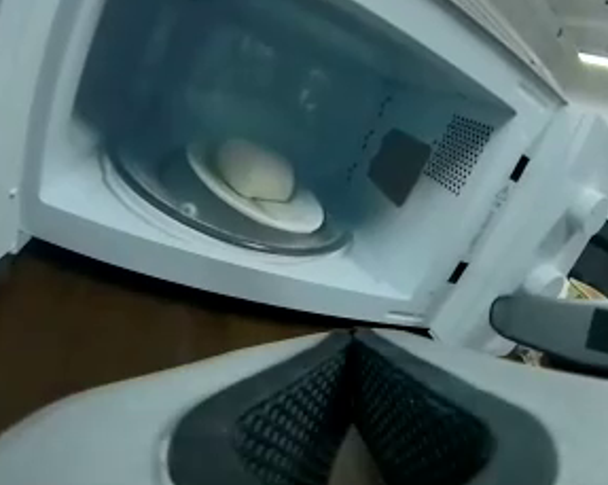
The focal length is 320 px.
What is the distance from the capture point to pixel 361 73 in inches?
15.65

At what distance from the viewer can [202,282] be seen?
0.22m

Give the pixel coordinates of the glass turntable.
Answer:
(159,200)

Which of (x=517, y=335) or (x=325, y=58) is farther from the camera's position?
(x=325, y=58)

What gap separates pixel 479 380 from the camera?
0.245ft

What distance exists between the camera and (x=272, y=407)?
7.9 cm

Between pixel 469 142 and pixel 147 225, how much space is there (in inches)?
10.07

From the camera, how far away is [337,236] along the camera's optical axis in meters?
0.31

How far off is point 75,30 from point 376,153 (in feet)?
1.11

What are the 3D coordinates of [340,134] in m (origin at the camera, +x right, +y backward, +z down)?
(0.050, -0.444, -0.156)

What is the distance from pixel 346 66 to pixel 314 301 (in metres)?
0.32

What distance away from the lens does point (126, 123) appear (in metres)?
0.30

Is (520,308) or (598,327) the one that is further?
(520,308)

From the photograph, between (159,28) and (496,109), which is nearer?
(496,109)

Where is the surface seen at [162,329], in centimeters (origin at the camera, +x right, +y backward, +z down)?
(-9.1, -20.6, 5.7)

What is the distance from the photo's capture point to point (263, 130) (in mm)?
430

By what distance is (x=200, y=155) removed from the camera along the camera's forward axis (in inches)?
11.02

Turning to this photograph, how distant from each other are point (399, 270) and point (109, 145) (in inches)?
11.00
